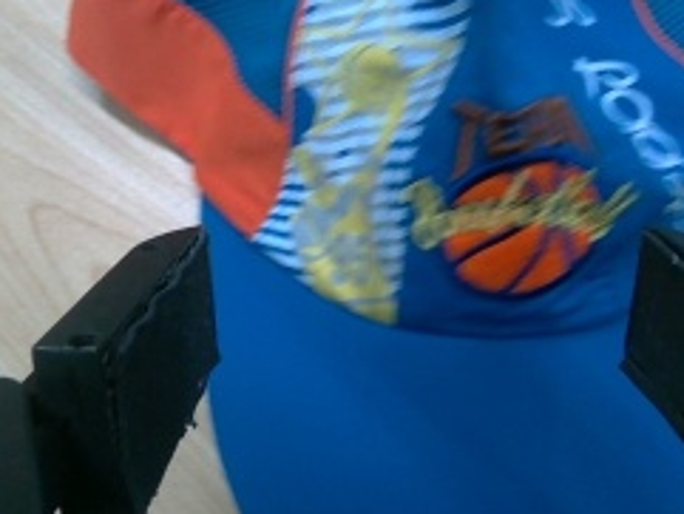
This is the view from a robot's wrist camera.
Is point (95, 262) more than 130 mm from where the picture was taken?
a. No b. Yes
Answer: b
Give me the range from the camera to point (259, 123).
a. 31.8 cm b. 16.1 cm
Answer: b
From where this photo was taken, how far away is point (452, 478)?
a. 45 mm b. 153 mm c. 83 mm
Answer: b
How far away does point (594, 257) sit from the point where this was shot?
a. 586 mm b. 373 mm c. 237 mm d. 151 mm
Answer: d
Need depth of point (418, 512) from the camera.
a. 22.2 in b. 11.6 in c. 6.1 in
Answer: c
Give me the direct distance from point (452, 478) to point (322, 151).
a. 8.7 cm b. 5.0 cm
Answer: a
